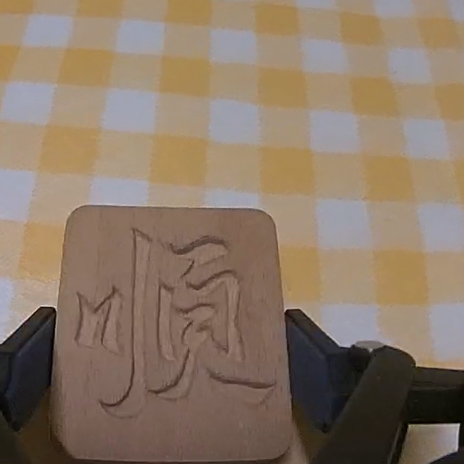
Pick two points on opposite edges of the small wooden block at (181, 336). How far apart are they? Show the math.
True size ≈ 5.8 cm
Opposite edges: (55, 336), (285, 337)
Size in pixels = √((285 − 55)² + (337 − 336)²) = 230 px
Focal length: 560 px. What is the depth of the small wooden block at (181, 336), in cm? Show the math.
Distance from the camera = focal length × true size / size in pixels = 560 × 5.8 / 230 = 14.1 cm
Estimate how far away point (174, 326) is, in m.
0.14
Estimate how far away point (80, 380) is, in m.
0.13
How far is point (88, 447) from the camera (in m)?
0.12
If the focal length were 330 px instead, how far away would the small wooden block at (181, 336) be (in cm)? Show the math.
Distance from the camera = focal length × true size / size in pixels = 330 × 5.8 / 230 = 8.3 cm
